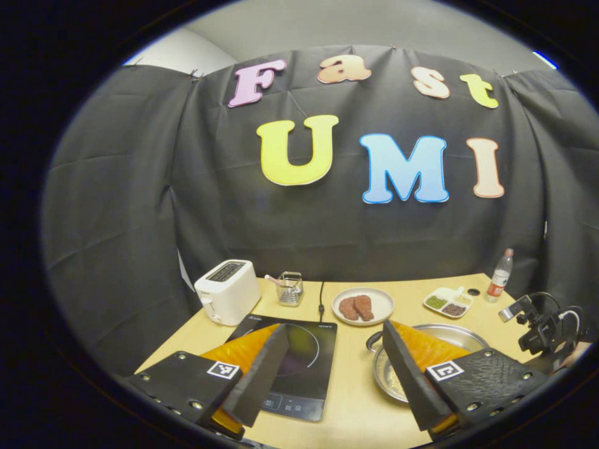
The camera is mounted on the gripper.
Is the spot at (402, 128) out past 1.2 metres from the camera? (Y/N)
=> N.
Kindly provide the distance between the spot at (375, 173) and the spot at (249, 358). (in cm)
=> approx 79.7 centimetres
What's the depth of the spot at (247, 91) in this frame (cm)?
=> 79.0 centimetres from the camera.
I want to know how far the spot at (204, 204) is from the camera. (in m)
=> 0.951 metres.
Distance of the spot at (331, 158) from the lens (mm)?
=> The camera is 761 millimetres from the spot at (331, 158).
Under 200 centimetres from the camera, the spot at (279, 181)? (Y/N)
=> Y.
